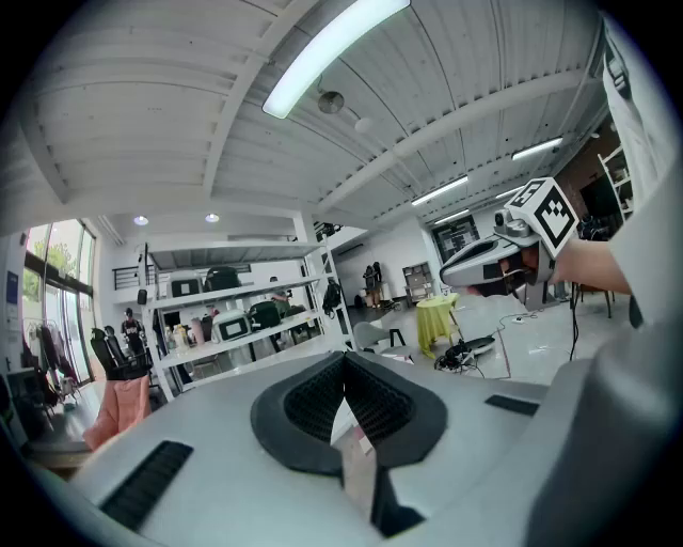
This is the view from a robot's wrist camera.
i need the depth for the spot at x=402, y=245
Use a full sentence. -> Measured from the camera, the spot at x=402, y=245 is 5.1 meters away.
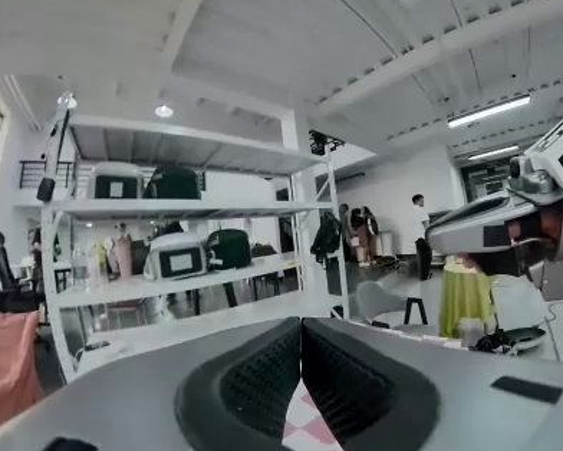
i need the depth for the spot at x=366, y=35
Use a full sentence. -> Measured from the camera, the spot at x=366, y=35 is 1.5 meters away.
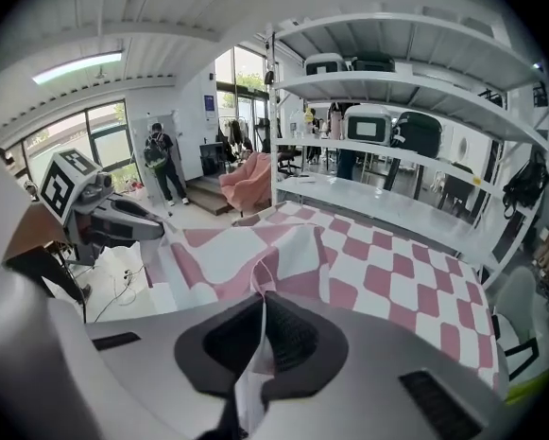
i need the depth for the spot at x=382, y=129
Use a full sentence. -> Measured from the camera, the spot at x=382, y=129 is 0.7 meters away.
